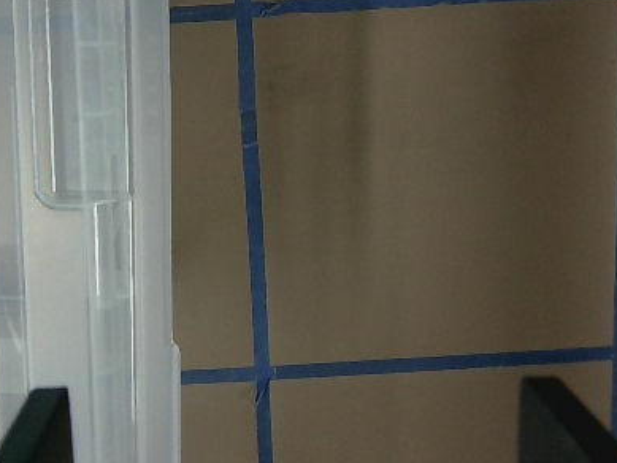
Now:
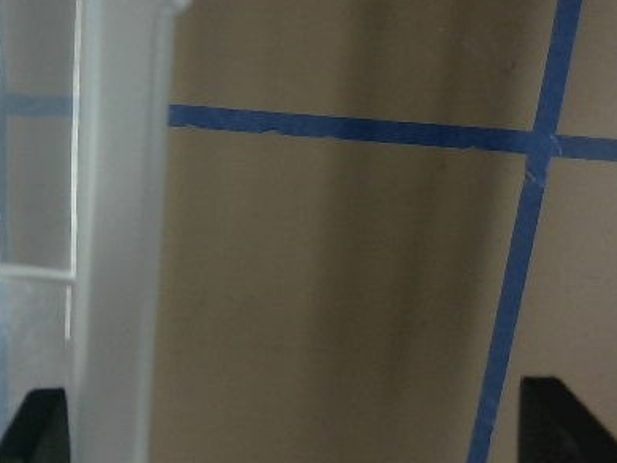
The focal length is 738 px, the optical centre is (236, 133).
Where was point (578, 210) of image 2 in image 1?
out of view
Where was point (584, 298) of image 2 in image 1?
out of view
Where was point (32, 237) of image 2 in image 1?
[276, 108]
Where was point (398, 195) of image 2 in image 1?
[536, 38]
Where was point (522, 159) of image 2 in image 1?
out of view
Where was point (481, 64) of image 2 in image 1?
out of view
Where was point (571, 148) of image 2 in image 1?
out of view
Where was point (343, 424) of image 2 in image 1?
[519, 229]
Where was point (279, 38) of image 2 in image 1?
out of view
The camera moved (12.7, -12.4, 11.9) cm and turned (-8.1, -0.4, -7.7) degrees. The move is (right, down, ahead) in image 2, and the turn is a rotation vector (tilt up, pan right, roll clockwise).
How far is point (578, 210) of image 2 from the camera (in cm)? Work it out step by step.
In image 1: out of view, so can't triangulate
Estimated depth ≈ 32.4 cm
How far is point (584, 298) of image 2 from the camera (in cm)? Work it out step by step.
In image 1: out of view, so can't triangulate
Estimated depth ≈ 33.6 cm
